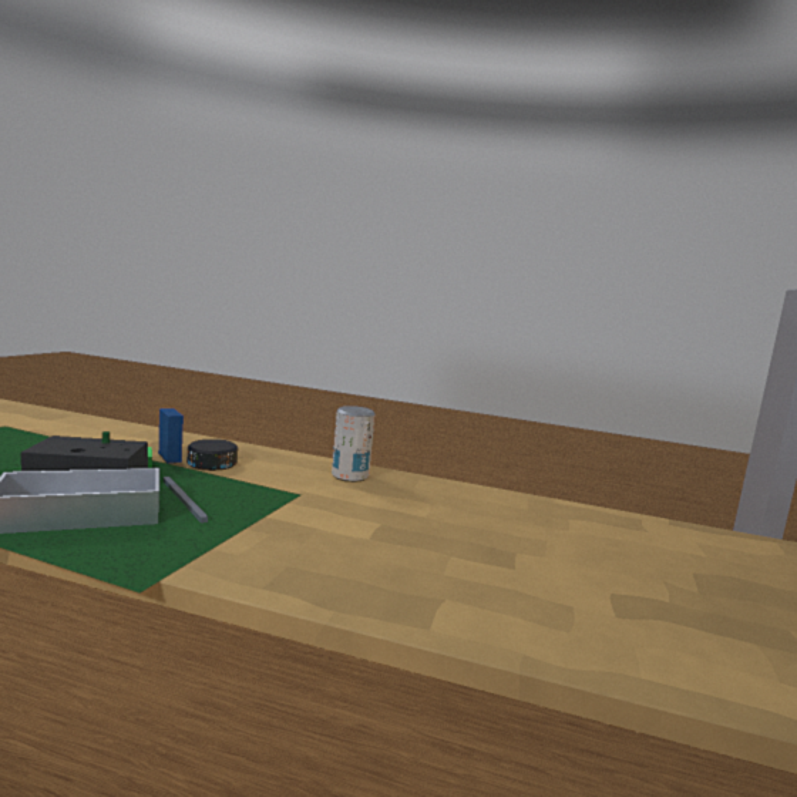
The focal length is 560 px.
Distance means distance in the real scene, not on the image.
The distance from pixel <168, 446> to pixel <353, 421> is 32.1 cm.
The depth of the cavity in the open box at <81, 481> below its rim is 4.2 cm.
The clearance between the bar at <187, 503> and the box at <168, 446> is 8.9 cm.
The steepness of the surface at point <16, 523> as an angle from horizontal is 90 degrees.
